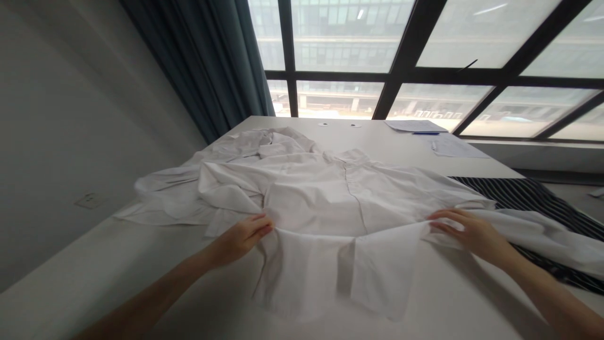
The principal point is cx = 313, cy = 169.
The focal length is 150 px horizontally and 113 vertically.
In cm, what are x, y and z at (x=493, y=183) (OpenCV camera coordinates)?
(54.7, 5.5, 45.0)

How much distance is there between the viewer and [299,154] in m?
0.50

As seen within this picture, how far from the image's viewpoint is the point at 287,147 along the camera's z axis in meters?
0.56

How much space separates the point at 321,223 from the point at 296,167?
0.22 meters

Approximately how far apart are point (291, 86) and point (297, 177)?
1.22 metres

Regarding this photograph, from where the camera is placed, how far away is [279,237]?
0.26m

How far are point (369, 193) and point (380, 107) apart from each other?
1.26m

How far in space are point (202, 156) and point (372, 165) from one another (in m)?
0.64

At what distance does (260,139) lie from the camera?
623mm

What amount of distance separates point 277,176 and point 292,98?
1.23m

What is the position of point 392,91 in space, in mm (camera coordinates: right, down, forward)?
(626, -831, 1179)

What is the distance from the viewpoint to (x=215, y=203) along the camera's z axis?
35.2 centimetres

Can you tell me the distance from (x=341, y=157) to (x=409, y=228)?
373 millimetres

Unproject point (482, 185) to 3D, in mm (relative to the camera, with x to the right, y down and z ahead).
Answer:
(510, 63, 445)

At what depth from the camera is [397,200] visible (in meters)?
0.41

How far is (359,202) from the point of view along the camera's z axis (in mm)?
342

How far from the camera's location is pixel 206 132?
4.393ft

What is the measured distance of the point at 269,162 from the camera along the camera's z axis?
1.500ft
